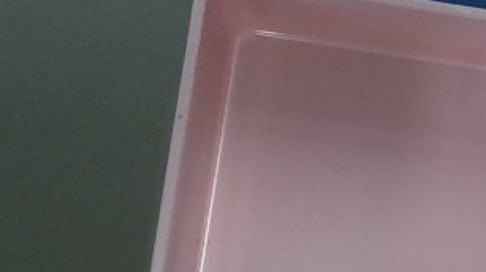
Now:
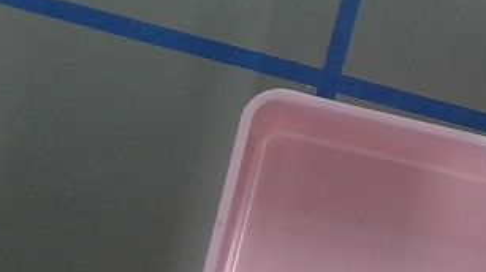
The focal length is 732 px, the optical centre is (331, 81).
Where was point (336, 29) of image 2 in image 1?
out of view
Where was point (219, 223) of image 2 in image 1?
[182, 117]
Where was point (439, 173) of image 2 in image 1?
[424, 62]
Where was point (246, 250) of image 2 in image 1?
[226, 156]
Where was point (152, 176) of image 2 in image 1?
[121, 87]
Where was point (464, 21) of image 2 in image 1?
out of view
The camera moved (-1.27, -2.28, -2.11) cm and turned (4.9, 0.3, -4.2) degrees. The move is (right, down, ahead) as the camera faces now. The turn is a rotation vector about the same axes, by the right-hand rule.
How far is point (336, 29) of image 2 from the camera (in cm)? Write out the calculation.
Match in image 1: out of view, so can't triangulate
Depth by eye ≈ 38.9 cm
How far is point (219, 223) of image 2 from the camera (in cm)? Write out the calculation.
Match in image 1: (182, 117)
Lens distortion: small
With the camera's turn undone = (182, 117) rotated by (-4.9, -0.3, 4.2) degrees = (172, 169)
Parallax in y = 169 - 223 = -54 px
Pixels from centre = 169 - 81 = 88 px
Depth = (focal length * move down - pixels from centre * move ahead) / parallax = (732 * (-2.28) - 88 * (-2.11)) / (-54) = (-1668.96 - (-185.68)) / (-54) = -1483.28 / (-54) = 27.5 cm
